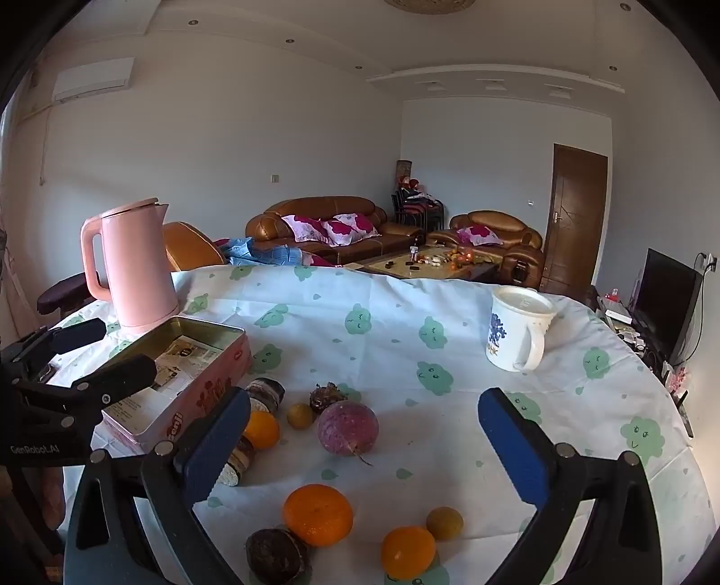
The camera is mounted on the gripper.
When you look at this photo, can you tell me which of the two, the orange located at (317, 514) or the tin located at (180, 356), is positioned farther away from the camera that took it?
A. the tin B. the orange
A. the tin

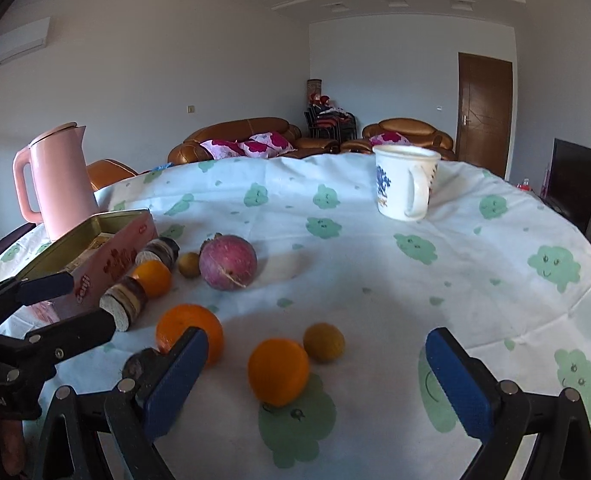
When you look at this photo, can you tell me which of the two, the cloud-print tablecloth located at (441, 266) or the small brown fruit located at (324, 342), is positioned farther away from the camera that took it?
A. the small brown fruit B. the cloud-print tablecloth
B. the cloud-print tablecloth

